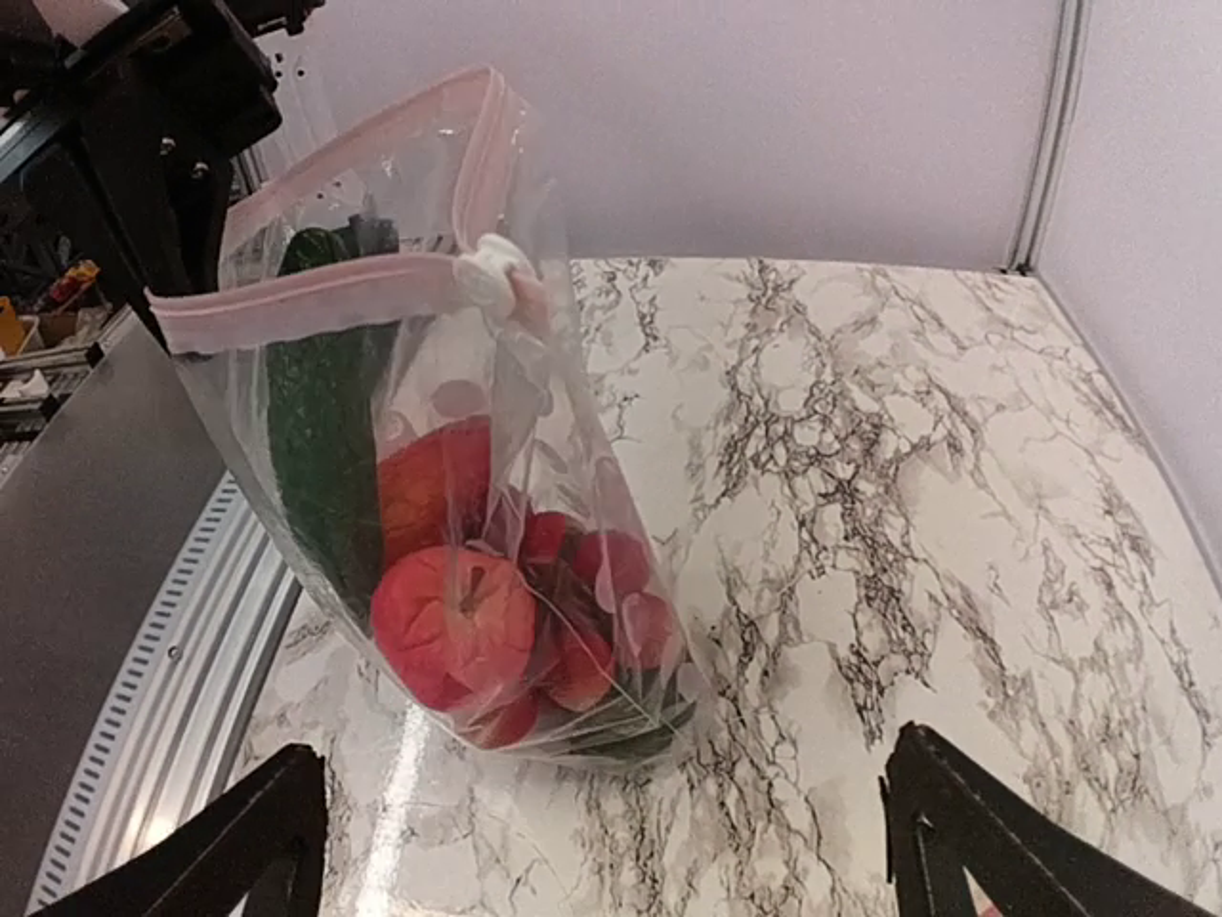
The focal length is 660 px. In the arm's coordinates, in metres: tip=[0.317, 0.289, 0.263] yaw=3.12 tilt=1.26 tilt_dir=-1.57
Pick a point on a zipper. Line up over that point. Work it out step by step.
Zipper: pixel (316, 291)
Spot straight below the gripper: below the picture
Gap right in the picture ≈ -0.058 m
Gap up in the picture ≈ 0.086 m
Picture right, in the arm's axes = (cos(yaw), sin(yaw)) = (cos(3.12), sin(3.12)) = (-1.000, 0.022)
Picture up, in the arm's axes = (-sin(yaw), cos(yaw)) = (-0.022, -1.000)
Move = gap right * picture right + gap up * picture up = -0.058 * (-1.000, 0.022) + 0.086 * (-0.022, -1.000) = (0.056, -0.087) m
Goal = tip + move = (0.317, 0.289) + (0.056, -0.087) = (0.373, 0.202) m
Distance to move = sqrt(0.056^2 + (-0.087)^2) = 0.103 m
Lined up before the move (within 0.02 m)? 0.103 >= 0.02, so no
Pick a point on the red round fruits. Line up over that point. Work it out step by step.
Red round fruits: pixel (455, 621)
Spot straight below the gripper: below the picture
Gap right in the picture ≈ -0.051 m
Gap up in the picture ≈ 0.078 m
Picture right, in the arm's axes = (cos(yaw), sin(yaw)) = (cos(3.12), sin(3.12)) = (-1.000, 0.022)
Picture up, in the arm's axes = (-sin(yaw), cos(yaw)) = (-0.022, -1.000)
Move = gap right * picture right + gap up * picture up = -0.051 * (-1.000, 0.022) + 0.078 * (-0.022, -1.000) = (0.049, -0.079) m
Goal = tip + move = (0.317, 0.289) + (0.049, -0.079) = (0.366, 0.210) m
Distance to move = sqrt(0.049^2 + (-0.079)^2) = 0.093 m
Lined up before the move (within 0.02 m)? 0.093 >= 0.02, so no
